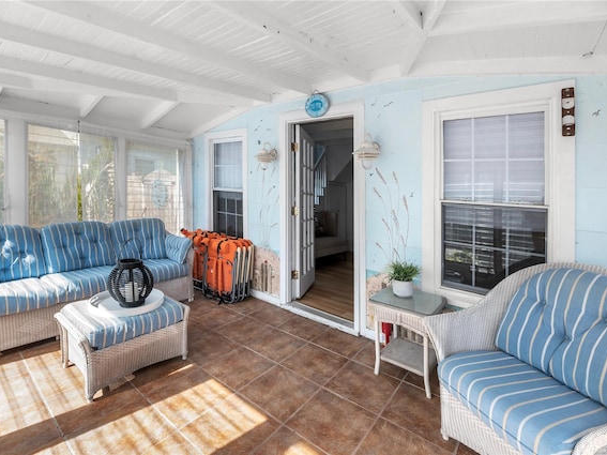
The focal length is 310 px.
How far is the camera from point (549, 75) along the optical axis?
88.7 inches

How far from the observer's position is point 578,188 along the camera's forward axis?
220 centimetres

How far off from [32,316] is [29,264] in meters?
0.67

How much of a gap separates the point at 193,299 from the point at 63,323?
1841 millimetres

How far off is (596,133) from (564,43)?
0.61m

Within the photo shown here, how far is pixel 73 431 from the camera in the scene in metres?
1.76

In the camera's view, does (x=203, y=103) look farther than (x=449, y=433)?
Yes

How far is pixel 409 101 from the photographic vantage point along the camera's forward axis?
2.82 metres

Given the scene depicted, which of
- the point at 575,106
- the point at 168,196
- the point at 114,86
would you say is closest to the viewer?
the point at 575,106

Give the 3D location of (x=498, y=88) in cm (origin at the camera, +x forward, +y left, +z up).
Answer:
(243, -145, 104)

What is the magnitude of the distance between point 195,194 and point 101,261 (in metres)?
1.94

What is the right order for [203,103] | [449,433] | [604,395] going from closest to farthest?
1. [604,395]
2. [449,433]
3. [203,103]

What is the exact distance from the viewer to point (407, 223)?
290 cm

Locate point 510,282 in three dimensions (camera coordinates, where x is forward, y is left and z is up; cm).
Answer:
(213, -135, -36)

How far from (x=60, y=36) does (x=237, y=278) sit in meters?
2.84

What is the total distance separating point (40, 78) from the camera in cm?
271

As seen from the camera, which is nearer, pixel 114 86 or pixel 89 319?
pixel 89 319

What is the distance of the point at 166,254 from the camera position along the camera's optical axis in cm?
407

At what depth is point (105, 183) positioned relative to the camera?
164 inches

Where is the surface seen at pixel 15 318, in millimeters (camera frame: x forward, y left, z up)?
(2537, 2434, -768)

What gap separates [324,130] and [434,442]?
4.52 metres

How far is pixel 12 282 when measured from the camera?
9.22ft
